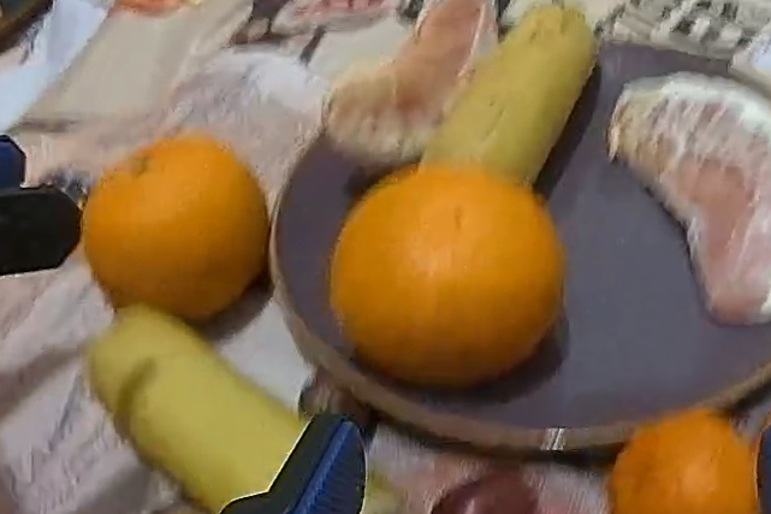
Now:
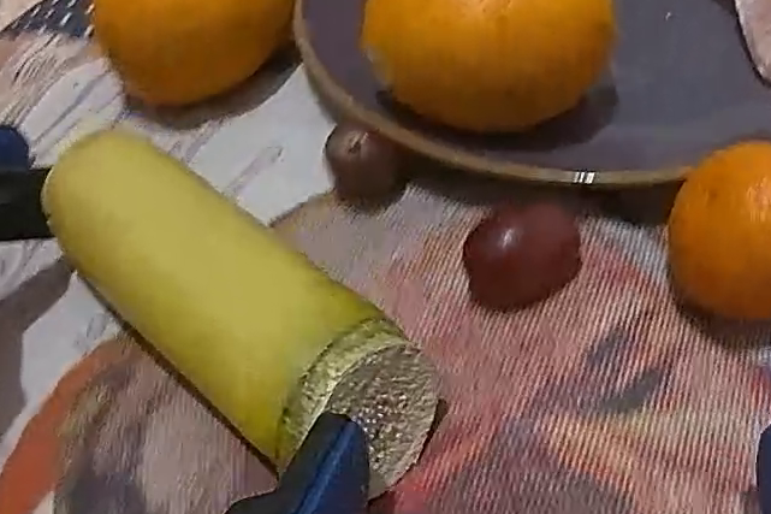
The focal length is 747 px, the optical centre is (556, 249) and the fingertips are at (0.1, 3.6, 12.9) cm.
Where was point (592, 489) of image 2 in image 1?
out of view
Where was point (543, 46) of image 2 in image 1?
[493, 312]
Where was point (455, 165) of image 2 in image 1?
[416, 425]
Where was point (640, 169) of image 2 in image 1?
[586, 425]
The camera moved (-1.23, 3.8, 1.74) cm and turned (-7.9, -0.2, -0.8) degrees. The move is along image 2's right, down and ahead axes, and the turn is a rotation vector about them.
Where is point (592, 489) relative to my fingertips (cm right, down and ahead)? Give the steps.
Match in image 1: out of view, so can't triangulate
Estimated depth ≈ 13.4 cm
Right of the camera ≈ 0.7 cm
Down from the camera ≈ 4.5 cm
From the fingertips = (right, down, depth) - fingertips = (0.7, 4.5, 13.4) - (0.1, 3.6, 12.9) = (0.6, 0.9, 0.5) cm
Between the fingers? yes
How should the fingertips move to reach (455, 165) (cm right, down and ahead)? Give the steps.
Match in image 1: (416, 425)
Lens distortion: small
With the camera's turn undone = (416, 425) rotated by (7.9, 0.2, 0.8) degrees = (420, 317)
Shift in y = 317 - 165 = 152 px
Pixels from centre = 317 - 249 = 68 px
Depth = (focal length * move down - pixels from centre * move ahead) / shift = (747 * 3.8 - 68 * 1.74) / 152 = (2838.6 - 118.32) / 152 = 2720.28 / 152 = 17.9 cm
Right of the camera = (x - centre x) * depth / focal length = (455 - 556) * 17.9 / 747 = -2.4 cm
Down from the camera = (y - centre y) * depth / focal length = (165 - 249) * 17.9 / 747 = -2.0 cm
From the fingertips = (right, down, depth) - fingertips = (-2.4, -2.0, 17.9) - (0.1, 3.6, 12.9) = (-2.5, -5.6, 5.0) cm
Between the fingers? no
